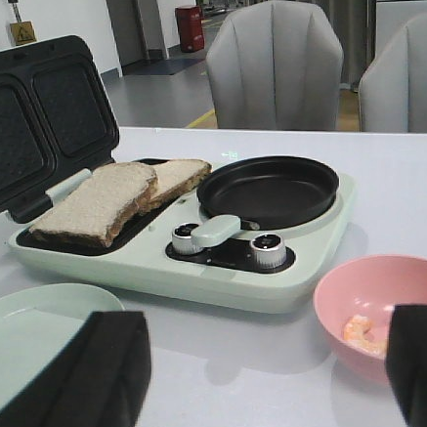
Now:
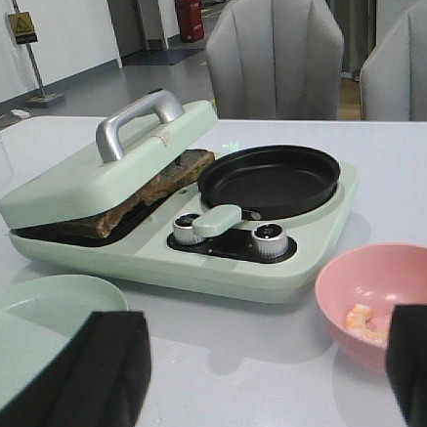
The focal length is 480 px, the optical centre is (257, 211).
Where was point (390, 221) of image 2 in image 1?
[388, 232]
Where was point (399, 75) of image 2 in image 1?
[397, 87]
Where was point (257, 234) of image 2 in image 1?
[256, 244]
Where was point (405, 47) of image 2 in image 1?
[404, 59]
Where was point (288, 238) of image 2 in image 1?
[287, 249]
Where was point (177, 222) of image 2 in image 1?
[176, 231]
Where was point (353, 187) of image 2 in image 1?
[351, 198]
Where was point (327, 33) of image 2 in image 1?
[327, 45]
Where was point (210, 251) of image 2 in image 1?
[209, 261]
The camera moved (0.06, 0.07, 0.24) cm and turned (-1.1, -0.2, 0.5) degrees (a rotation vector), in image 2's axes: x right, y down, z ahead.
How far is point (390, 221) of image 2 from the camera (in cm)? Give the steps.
Same point in image 1: (388, 232)
Lens distortion: small
Corrected for the turn = (388, 232) rotated by (1.1, 0.2, -0.5) degrees = (390, 222)
Parallax in y = 222 - 221 = 1 px, too small to triangulate
Depth by eye ~ 58.5 cm
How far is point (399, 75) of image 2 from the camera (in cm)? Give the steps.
Same point in image 1: (397, 87)
Lens distortion: small
Corrected for the turn = (397, 87) rotated by (1.1, 0.2, -0.5) degrees = (398, 76)
Parallax in x = 398 - 399 = -1 px, too small to triangulate
Depth by eye ~ 124.8 cm
